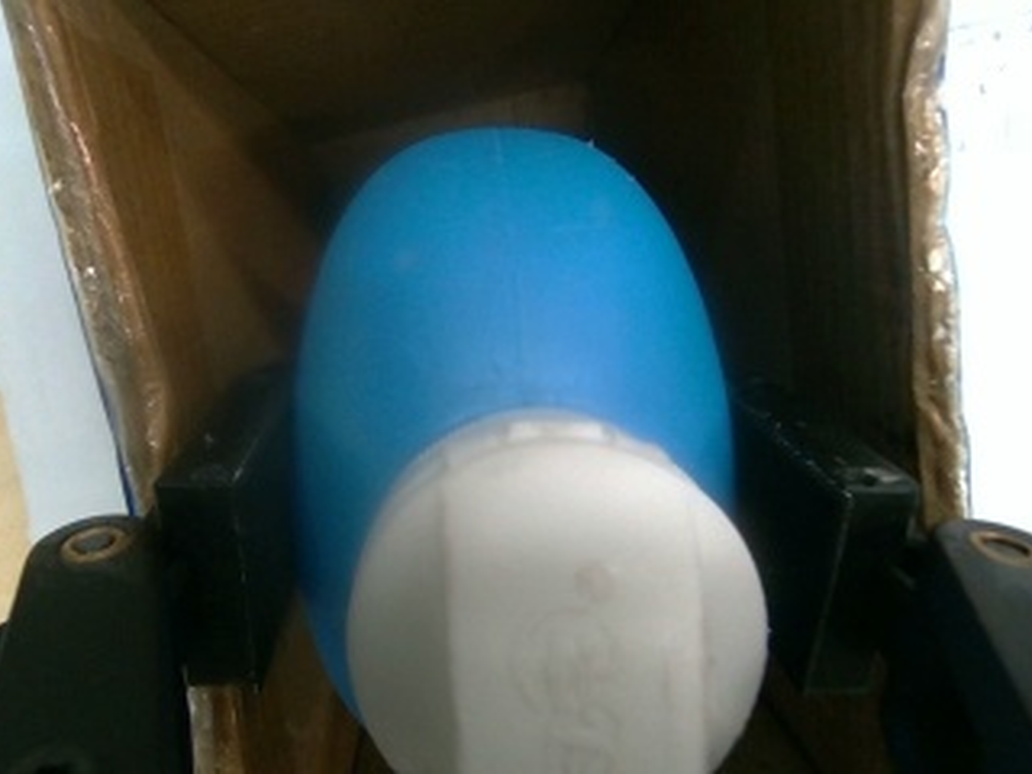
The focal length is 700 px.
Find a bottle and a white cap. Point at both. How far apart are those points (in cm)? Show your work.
Bottle: at (530, 582), depth: about 5.8 cm
White cap: at (559, 630), depth: about 5.7 cm
Gap across the image: about 0.4 cm
Depth gap = 5.8 - 5.7 = 0.1 cm
Total distance = sqrt(gap across the image^2 + depth gap^2) = sqrt(0.4^2 + 0.1^2) = 0.4 cm
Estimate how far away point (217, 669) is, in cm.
7.7
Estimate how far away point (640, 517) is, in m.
0.060
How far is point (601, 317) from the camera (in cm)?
7.9
